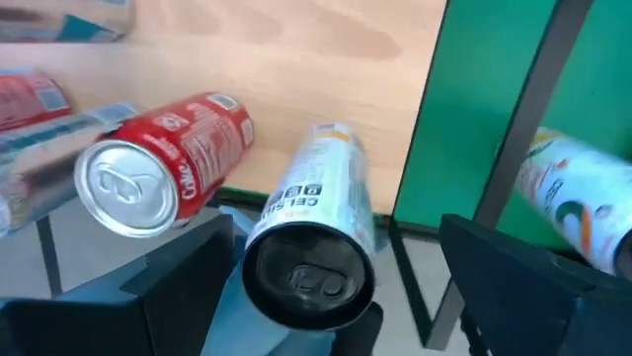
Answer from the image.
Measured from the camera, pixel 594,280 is 3 inches away.
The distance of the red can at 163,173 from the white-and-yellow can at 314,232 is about 3 inches.
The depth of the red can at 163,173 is 6 inches.
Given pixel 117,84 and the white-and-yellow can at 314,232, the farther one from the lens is pixel 117,84.
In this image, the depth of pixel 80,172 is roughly 6 inches.
